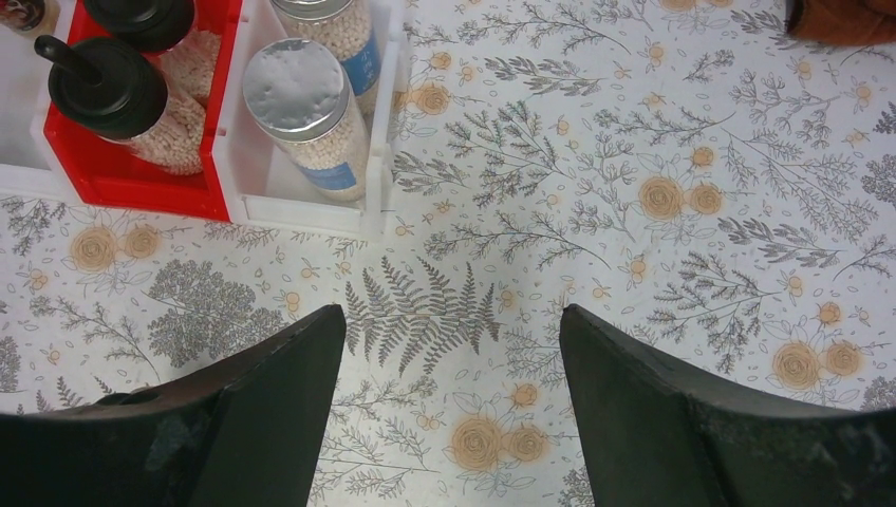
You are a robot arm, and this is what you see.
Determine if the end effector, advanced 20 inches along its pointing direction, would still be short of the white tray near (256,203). no
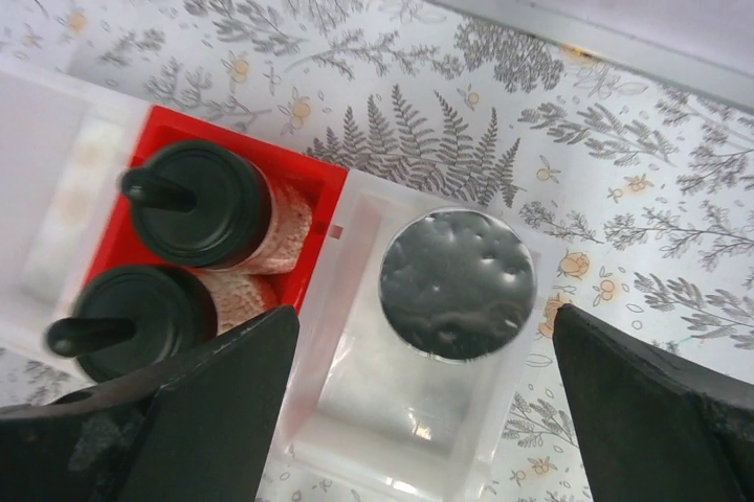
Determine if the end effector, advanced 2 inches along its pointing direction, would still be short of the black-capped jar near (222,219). yes
